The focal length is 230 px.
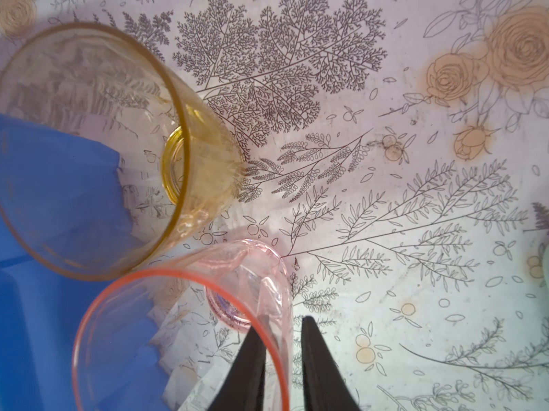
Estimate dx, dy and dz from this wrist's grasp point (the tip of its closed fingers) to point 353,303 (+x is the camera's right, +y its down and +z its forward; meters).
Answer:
(0.053, 0.016, 0.064)

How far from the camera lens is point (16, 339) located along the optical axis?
99 millimetres

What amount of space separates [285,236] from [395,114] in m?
0.10

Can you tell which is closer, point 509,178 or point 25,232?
point 25,232

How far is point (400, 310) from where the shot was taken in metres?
0.15

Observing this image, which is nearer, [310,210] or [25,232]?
[25,232]

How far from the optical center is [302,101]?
154 millimetres

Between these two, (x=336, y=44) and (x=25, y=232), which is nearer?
(x=25, y=232)

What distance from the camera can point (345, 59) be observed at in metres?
0.15

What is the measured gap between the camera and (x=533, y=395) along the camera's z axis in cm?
14.2

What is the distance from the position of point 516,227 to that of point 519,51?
0.10 meters

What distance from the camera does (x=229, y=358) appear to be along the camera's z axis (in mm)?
182

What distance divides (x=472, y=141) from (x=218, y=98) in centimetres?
16.8

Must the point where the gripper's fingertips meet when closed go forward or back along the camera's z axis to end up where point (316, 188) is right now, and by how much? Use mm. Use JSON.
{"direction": "forward", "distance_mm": 62}

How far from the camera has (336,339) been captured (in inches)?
6.46

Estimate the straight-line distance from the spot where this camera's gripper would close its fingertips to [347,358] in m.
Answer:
0.10

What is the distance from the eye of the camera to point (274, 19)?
153mm

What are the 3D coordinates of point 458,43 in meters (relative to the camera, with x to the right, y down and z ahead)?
(0.112, -0.092, 0.133)

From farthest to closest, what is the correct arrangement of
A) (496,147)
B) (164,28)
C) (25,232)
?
(164,28) → (496,147) → (25,232)

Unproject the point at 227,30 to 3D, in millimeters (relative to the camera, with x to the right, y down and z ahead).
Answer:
(-33, -114, 160)

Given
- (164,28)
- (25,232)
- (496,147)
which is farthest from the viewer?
(164,28)

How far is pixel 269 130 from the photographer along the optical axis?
0.16 m

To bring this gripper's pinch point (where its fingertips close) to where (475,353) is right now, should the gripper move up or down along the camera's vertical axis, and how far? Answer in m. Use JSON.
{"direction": "down", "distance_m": 0.042}

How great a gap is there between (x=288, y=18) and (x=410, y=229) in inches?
6.07

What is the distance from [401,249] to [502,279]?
0.06 meters

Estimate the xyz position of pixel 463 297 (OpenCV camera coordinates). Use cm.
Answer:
(12.2, 5.6, 14.5)

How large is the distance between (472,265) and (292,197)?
12.2 centimetres
